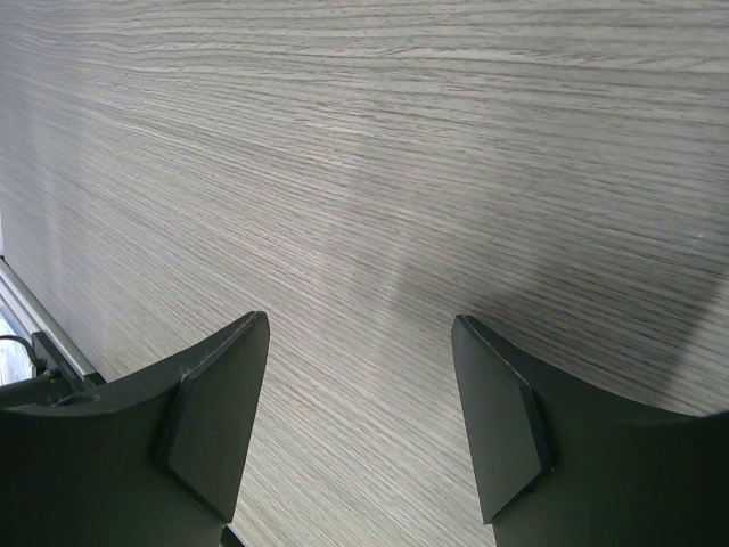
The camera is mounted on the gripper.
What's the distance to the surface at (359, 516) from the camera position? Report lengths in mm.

200 millimetres

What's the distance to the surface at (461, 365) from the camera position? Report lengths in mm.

140 millimetres

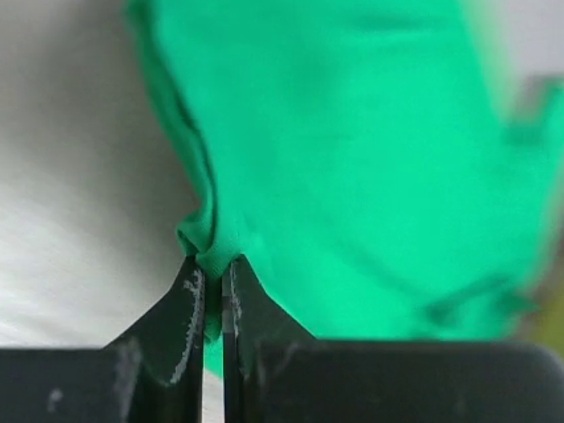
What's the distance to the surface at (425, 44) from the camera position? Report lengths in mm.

320 millimetres

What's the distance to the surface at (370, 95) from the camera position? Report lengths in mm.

301 millimetres

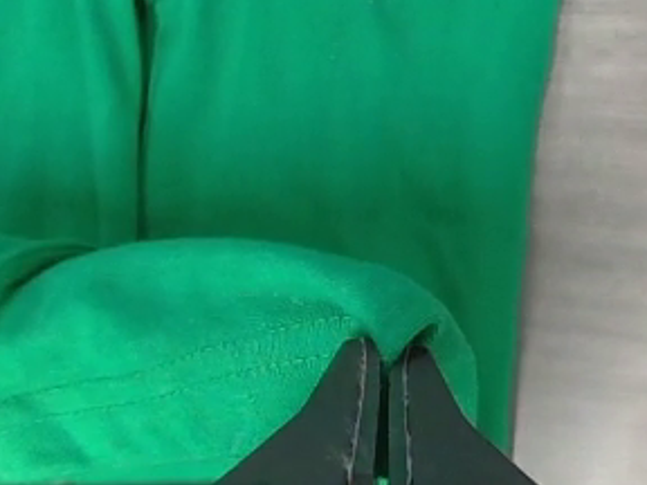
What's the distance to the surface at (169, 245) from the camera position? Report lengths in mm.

185 millimetres

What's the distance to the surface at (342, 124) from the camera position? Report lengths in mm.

240 millimetres

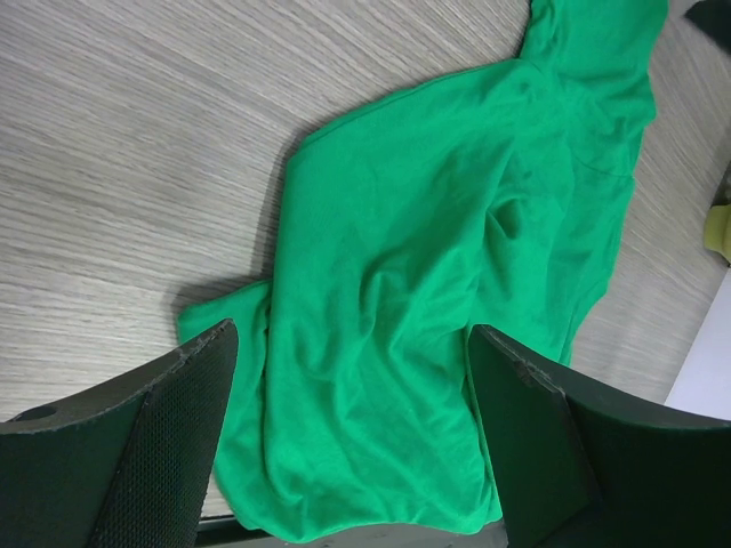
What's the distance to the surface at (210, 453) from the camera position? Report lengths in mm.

120 millimetres

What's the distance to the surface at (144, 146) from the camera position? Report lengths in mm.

186 millimetres

